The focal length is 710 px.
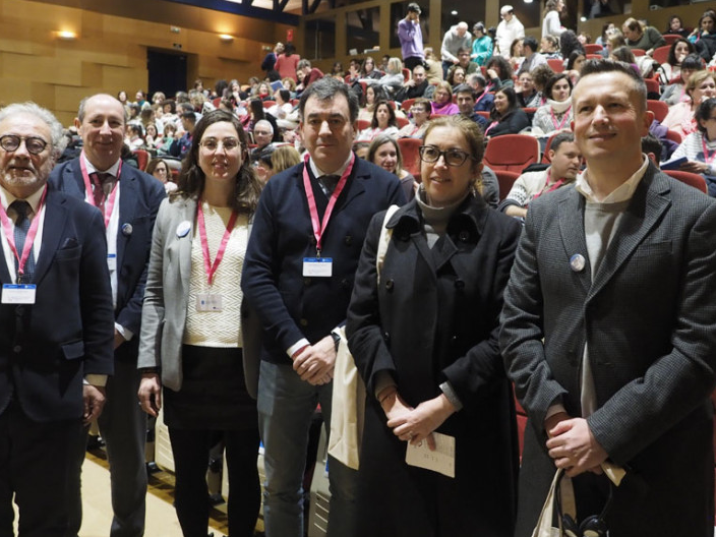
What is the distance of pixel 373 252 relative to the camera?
1.65 meters

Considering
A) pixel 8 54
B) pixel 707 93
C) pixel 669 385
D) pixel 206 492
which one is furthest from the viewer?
pixel 8 54

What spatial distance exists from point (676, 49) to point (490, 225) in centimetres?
645

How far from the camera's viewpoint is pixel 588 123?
126 cm

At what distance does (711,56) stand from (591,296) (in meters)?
7.85

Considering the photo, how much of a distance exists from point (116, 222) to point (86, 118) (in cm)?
32

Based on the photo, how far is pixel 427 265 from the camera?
59.9 inches

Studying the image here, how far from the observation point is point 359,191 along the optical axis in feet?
6.21

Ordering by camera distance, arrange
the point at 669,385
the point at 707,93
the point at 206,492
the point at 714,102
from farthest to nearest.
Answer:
the point at 707,93 > the point at 714,102 > the point at 206,492 > the point at 669,385

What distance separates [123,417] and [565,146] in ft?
7.36

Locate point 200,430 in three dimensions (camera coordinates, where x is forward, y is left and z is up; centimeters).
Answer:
(196, 44, -45)

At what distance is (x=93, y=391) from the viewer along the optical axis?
5.80 ft

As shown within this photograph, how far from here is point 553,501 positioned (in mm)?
1243

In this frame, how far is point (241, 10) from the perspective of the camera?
1750 centimetres

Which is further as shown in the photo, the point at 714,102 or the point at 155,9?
the point at 155,9

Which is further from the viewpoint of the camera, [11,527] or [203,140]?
[203,140]

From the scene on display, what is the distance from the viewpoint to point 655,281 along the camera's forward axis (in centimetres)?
119

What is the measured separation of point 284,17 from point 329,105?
56.9 feet

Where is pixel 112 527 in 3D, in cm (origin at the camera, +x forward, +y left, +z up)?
(209, 73, -77)

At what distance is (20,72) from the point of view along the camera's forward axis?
14211 mm

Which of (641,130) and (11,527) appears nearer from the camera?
(641,130)

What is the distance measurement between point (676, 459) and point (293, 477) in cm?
102

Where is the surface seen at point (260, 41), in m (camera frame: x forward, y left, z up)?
(18.12, 2.50, 5.84)
